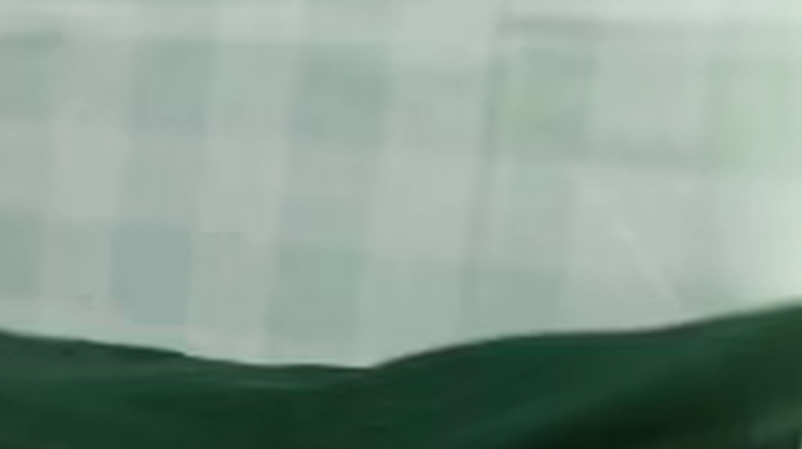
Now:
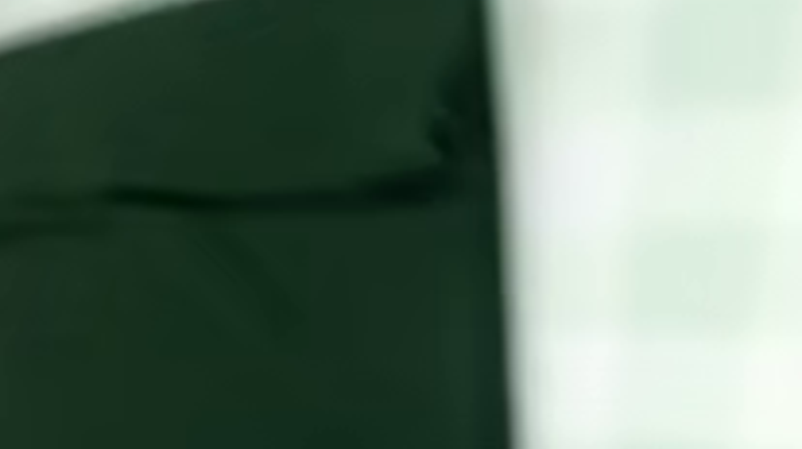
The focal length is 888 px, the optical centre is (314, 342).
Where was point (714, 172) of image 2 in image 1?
out of view
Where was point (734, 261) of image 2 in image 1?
out of view
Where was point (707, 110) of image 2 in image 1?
out of view
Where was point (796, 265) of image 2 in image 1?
out of view
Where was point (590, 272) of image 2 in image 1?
out of view
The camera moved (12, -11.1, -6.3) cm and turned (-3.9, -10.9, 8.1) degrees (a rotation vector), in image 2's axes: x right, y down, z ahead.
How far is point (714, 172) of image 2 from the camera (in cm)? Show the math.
In image 1: out of view, so can't triangulate
Estimated depth ≈ 29.5 cm
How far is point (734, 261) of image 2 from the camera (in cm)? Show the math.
In image 1: out of view, so can't triangulate
Estimated depth ≈ 29.8 cm
